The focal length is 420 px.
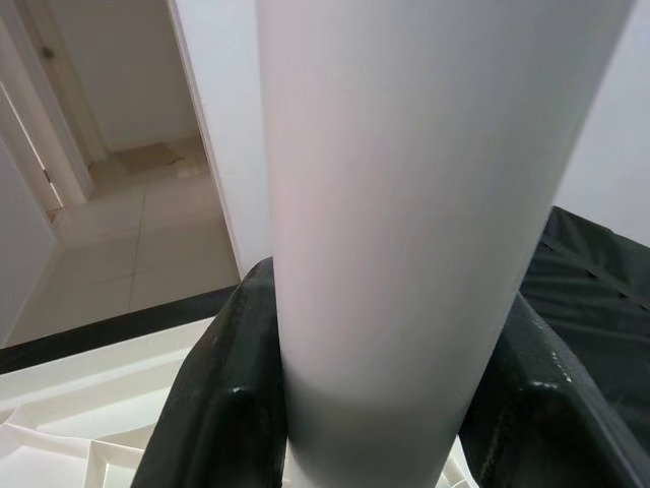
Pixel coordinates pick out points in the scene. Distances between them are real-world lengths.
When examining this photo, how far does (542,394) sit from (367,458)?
2.7 cm

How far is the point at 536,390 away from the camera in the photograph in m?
0.06

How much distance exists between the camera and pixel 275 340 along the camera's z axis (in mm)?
62

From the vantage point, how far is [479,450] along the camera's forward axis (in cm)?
6.3

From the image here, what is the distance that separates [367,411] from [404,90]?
1.67 inches

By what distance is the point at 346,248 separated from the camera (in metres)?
0.05

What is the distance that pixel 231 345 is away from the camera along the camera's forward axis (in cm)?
5.9

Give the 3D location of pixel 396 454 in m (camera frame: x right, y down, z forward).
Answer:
(0.010, 0.032, 0.063)

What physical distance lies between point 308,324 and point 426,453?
30 mm

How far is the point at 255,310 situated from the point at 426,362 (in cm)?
2.7

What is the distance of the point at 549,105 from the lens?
1.82 inches

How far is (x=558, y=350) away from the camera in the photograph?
0.06m

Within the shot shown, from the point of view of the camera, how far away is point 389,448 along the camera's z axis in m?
0.06

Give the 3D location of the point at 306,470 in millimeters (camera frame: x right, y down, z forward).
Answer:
(-4, 39, 70)

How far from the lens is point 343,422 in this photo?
60 millimetres

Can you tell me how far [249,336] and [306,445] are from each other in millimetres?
22

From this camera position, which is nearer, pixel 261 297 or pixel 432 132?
pixel 432 132

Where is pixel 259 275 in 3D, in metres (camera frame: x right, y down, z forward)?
(-0.012, 0.006, 0.074)
